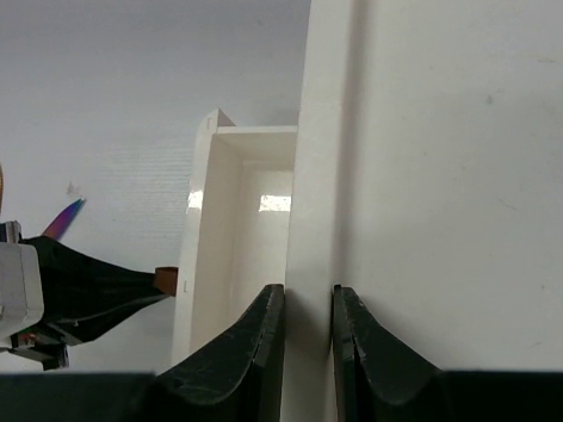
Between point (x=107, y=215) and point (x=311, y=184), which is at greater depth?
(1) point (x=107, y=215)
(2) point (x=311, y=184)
(1) point (x=107, y=215)
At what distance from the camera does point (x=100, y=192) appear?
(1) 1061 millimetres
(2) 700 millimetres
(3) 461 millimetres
(3) 461 millimetres
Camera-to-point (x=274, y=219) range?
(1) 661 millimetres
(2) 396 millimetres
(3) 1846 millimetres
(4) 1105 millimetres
(2) 396 millimetres
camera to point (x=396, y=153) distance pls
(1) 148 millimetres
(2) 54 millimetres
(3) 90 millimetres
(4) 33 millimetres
(1) 148 millimetres
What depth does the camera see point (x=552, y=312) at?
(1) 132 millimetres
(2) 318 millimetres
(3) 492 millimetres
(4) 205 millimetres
(1) 132 millimetres
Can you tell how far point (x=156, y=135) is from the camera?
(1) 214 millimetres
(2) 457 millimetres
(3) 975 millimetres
(2) 457 millimetres
